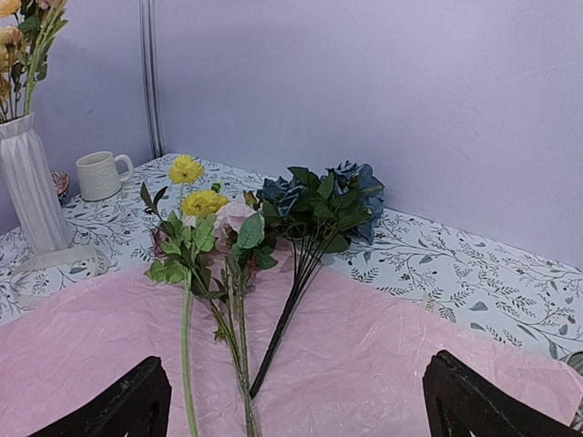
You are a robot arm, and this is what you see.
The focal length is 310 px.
When laying out callouts, which side of the green leaf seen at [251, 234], right or left, is nearer the gripper? Answer in JSON. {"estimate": "right"}
During a left-to-right gripper sweep in the camera's view, is the green leaf reached before or after the gripper's present spot? Answer in JSON. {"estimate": "before"}
